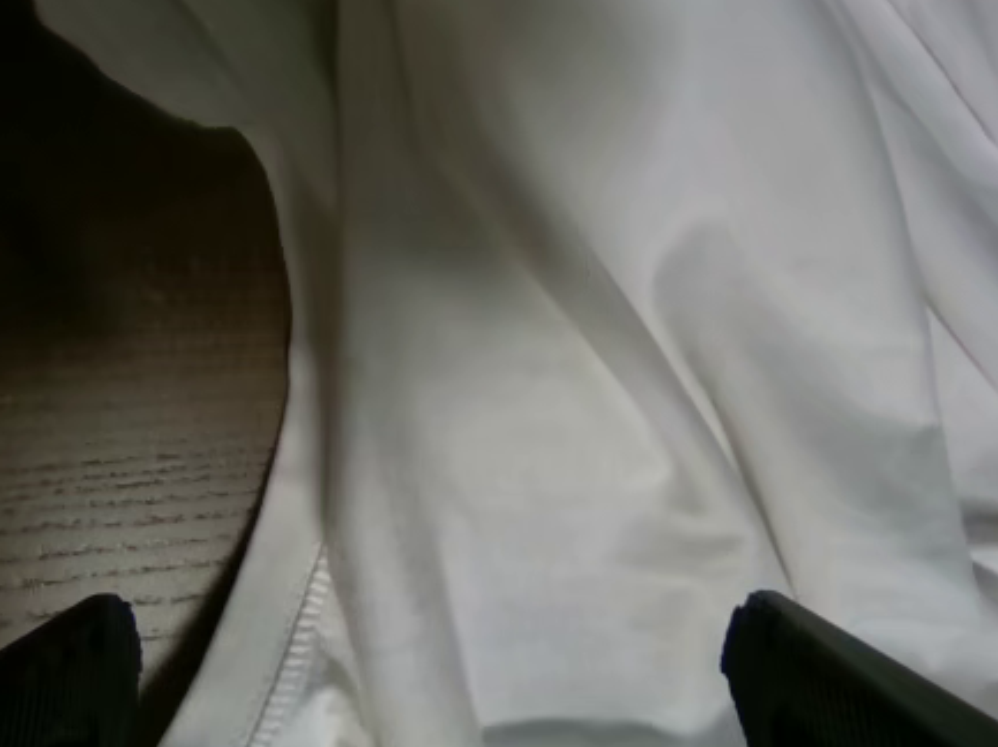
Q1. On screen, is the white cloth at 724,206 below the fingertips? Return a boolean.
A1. False.

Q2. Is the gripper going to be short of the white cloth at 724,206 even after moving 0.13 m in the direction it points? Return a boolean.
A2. False

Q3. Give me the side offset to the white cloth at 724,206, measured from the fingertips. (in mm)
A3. It's 66 mm right.

